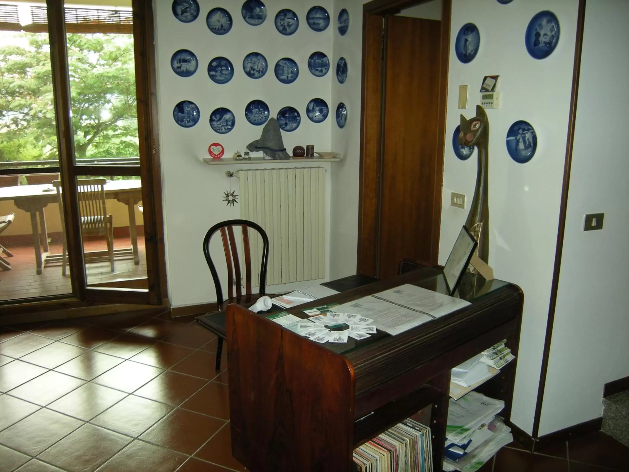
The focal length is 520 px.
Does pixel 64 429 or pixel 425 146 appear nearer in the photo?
pixel 64 429

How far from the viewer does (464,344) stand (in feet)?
6.82

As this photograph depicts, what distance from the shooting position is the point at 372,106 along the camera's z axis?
11.4ft

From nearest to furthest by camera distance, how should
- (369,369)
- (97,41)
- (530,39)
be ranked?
1. (369,369)
2. (530,39)
3. (97,41)

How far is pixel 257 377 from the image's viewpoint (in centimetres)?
203

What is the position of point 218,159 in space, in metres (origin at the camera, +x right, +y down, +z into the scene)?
(-0.68, -0.54, 3.70)

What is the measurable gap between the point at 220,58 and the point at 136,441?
100 inches

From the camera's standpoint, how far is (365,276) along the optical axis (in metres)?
3.03

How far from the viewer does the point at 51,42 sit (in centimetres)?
355

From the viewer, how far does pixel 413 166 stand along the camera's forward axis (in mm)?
3688

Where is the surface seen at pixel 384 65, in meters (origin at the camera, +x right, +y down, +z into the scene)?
(0.46, -1.12, 3.45)

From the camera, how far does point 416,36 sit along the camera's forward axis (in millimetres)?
3482

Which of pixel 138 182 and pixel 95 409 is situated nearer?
pixel 95 409

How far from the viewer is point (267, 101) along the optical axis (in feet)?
12.7

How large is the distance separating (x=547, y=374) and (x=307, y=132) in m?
2.45

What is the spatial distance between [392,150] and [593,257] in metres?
1.60

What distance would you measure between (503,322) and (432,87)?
1.93m

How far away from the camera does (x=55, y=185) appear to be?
400cm

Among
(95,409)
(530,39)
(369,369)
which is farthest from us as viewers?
(95,409)

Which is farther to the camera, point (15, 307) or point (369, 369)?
point (15, 307)

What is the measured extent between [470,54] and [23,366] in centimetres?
311

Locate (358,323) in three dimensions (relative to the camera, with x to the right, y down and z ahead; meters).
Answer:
(0.16, 0.32, 1.94)

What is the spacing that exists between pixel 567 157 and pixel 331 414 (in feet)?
4.62
